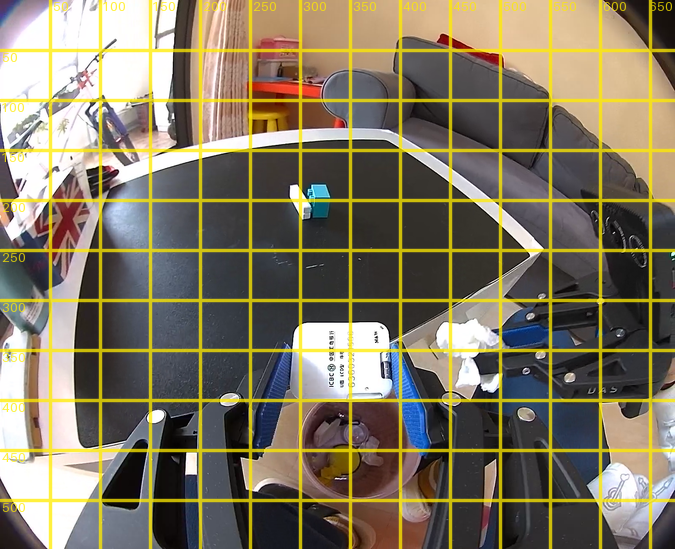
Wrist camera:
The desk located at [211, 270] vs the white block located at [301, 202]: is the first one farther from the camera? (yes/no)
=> No.
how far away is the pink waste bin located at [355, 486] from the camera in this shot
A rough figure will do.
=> 0.45 m.
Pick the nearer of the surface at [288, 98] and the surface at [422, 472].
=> The surface at [422, 472].
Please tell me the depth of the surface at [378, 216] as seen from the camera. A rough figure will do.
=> 0.34 m.
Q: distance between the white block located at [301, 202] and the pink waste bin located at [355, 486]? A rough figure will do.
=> 0.57 m.
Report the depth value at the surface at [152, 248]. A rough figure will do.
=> 0.24 m.
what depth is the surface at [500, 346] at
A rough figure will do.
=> 0.15 m.
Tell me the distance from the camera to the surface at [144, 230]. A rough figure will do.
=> 0.26 m.
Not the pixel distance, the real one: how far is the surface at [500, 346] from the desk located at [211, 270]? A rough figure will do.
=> 0.26 m.
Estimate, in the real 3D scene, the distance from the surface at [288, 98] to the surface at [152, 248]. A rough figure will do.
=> 1.75 m.
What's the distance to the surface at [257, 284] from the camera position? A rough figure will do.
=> 0.24 m.
